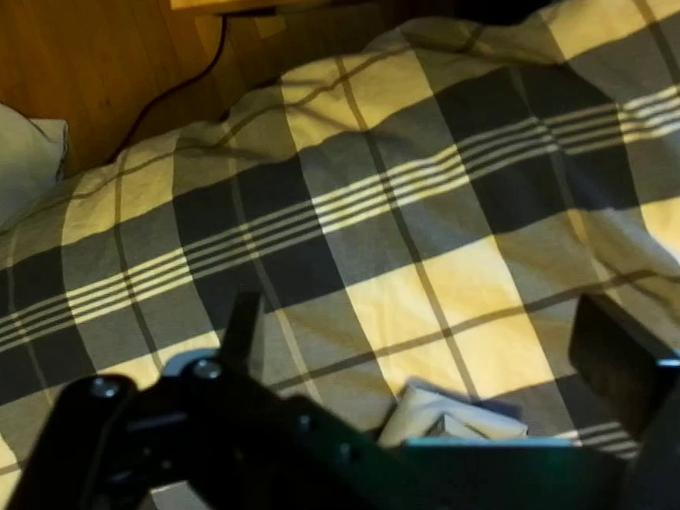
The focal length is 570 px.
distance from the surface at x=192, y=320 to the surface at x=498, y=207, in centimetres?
34.2 centimetres.
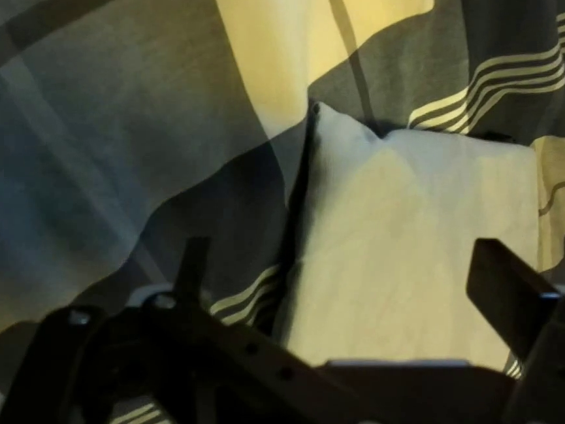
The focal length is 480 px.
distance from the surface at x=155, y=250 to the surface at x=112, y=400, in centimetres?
8.5 centimetres.
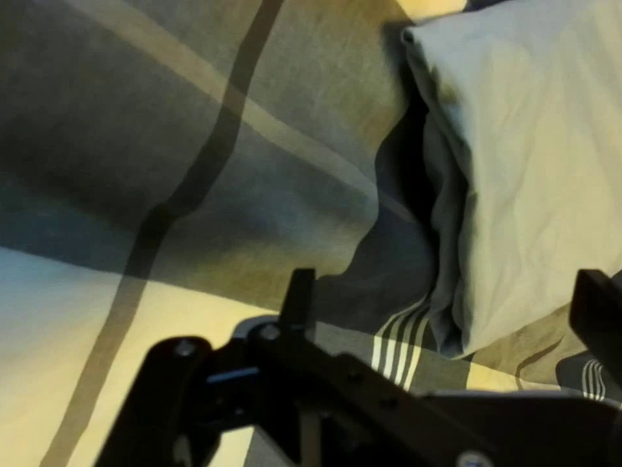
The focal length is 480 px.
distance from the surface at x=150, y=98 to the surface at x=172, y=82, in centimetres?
0.9 centimetres.
